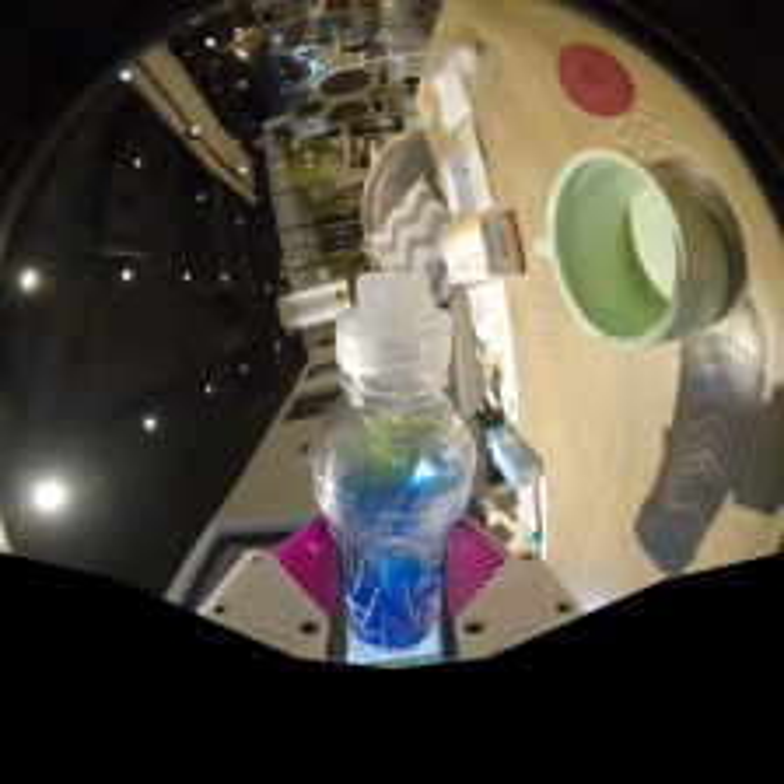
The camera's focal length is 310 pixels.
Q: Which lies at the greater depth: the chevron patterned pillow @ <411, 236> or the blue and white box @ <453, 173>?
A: the chevron patterned pillow
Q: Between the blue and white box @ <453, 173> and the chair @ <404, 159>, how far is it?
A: 81.5 centimetres
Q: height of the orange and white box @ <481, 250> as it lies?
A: 5.2 centimetres
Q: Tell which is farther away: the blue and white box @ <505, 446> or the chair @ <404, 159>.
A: the chair
